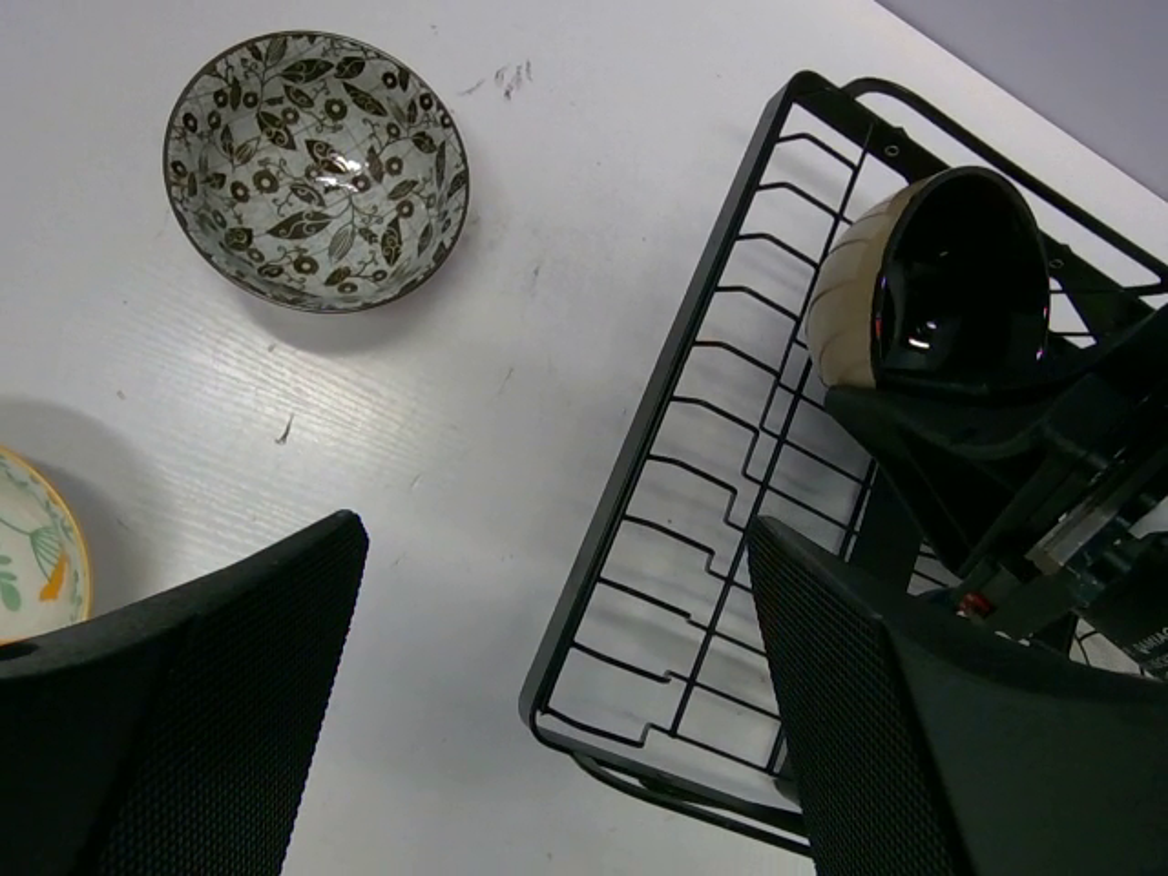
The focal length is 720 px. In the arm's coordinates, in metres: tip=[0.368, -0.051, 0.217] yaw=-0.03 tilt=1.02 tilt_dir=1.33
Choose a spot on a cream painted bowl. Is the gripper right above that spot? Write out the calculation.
Cream painted bowl: pixel (46, 583)
Spot straight below the gripper: (435, 521)
Error right in the image: about -0.157 m
Error up in the image: about -0.027 m
Image right, in the arm's axes = (cos(yaw), sin(yaw)) = (cos(-0.03), sin(-0.03)) = (1.000, -0.030)
Image up, in the arm's axes = (-sin(yaw), cos(yaw)) = (0.030, 1.000)
Move = error right * image right + error up * image up = -0.157 * (1.000, -0.030) + (-0.027) * (0.030, 1.000) = (-0.158, -0.022) m
Target = tip + move = (0.368, -0.051) + (-0.158, -0.022) = (0.210, -0.073) m
Length of the move = sqrt((-0.158)^2 + (-0.022)^2) = 0.160 m
Lined up (within 0.02 m)? 0.160 >= 0.02, so no
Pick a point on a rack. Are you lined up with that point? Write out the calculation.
Rack: pixel (646, 685)
Spot straight below the gripper: (435, 521)
Error right in the image: about 0.112 m
Error up in the image: about -0.085 m
Image right, in the arm's axes = (cos(yaw), sin(yaw)) = (cos(-0.03), sin(-0.03)) = (1.000, -0.030)
Image up, in the arm's axes = (-sin(yaw), cos(yaw)) = (0.030, 1.000)
Move = error right * image right + error up * image up = 0.112 * (1.000, -0.030) + (-0.085) * (0.030, 1.000) = (0.109, -0.088) m
Target = tip + move = (0.368, -0.051) + (0.109, -0.088) = (0.477, -0.139) m
Length of the move = sqrt(0.109^2 + (-0.088)^2) = 0.140 m
Lined up (within 0.02 m)? 0.140 >= 0.02, so no
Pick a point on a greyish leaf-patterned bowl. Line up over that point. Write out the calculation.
Greyish leaf-patterned bowl: pixel (318, 177)
Spot straight below the gripper: (435, 521)
Error right in the image: about -0.061 m
Error up in the image: about 0.158 m
Image right, in the arm's axes = (cos(yaw), sin(yaw)) = (cos(-0.03), sin(-0.03)) = (1.000, -0.030)
Image up, in the arm's axes = (-sin(yaw), cos(yaw)) = (0.030, 1.000)
Move = error right * image right + error up * image up = -0.061 * (1.000, -0.030) + 0.158 * (0.030, 1.000) = (-0.056, 0.160) m
Target = tip + move = (0.368, -0.051) + (-0.056, 0.160) = (0.312, 0.109) m
Length of the move = sqrt((-0.056)^2 + 0.160^2) = 0.170 m
Lined up to begin with (within 0.02 m)? 0.170 >= 0.02, so no
